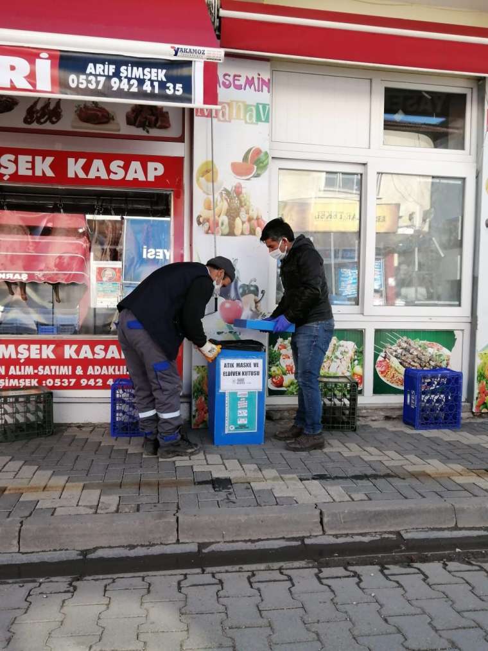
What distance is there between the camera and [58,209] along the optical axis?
5.53 metres

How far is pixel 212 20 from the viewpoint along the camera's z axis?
196 inches

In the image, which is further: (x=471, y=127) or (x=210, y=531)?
(x=471, y=127)

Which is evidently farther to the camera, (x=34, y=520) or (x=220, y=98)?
(x=220, y=98)

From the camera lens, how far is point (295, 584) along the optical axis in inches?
116

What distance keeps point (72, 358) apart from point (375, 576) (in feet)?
11.7

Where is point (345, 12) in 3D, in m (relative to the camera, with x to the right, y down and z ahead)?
(1.05, -3.26, 5.59)

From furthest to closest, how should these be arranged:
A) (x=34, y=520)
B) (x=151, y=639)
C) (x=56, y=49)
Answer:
(x=56, y=49) > (x=34, y=520) > (x=151, y=639)

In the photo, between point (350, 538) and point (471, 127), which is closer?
point (350, 538)

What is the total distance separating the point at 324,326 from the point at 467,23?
12.9ft

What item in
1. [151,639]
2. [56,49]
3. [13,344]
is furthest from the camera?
[13,344]

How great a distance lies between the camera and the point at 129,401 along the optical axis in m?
5.07

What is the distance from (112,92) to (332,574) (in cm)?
375

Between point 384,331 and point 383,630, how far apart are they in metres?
3.79

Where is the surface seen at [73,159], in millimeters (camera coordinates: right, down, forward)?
(-1681, -1640, 5289)

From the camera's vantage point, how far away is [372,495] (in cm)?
379

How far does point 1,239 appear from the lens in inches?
213

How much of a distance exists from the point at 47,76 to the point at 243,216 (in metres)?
2.13

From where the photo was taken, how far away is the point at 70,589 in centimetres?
288

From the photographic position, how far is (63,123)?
527cm

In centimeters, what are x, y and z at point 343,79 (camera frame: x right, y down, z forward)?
(106, -263, 573)

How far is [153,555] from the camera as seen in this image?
10.6 feet

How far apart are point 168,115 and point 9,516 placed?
155 inches
